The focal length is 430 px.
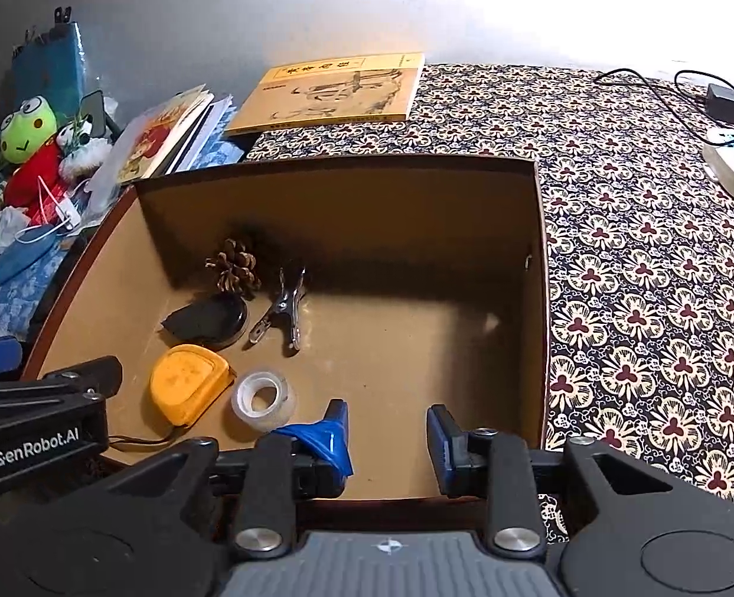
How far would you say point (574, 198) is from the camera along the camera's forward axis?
1.225 feet

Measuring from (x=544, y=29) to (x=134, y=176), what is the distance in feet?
1.982

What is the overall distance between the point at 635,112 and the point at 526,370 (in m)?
0.412

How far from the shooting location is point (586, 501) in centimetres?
6.5

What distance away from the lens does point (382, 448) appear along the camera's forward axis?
274 millimetres

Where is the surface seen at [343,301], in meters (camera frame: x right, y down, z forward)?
(-0.019, 0.002, 0.348)

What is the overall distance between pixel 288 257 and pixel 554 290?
0.219 m

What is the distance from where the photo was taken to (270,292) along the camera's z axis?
1.210 ft

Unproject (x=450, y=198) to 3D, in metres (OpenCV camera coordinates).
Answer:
(0.056, -0.067, 0.289)

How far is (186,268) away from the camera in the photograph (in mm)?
398

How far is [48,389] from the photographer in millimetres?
123

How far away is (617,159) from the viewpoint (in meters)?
0.395

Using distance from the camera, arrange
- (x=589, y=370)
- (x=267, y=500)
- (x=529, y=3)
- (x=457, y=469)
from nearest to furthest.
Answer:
(x=267, y=500) < (x=457, y=469) < (x=589, y=370) < (x=529, y=3)

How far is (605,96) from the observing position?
18.51 inches

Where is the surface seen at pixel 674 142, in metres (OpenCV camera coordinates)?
(0.354, -0.183, 0.397)

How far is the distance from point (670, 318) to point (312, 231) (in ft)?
0.952

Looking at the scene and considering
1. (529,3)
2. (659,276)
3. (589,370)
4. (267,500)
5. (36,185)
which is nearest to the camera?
(267,500)

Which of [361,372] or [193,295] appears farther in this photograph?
[193,295]

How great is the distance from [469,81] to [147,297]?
0.474 meters

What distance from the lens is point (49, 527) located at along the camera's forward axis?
0.047 m

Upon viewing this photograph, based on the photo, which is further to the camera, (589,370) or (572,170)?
(572,170)

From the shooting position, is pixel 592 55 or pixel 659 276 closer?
pixel 659 276

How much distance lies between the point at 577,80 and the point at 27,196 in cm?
86.1
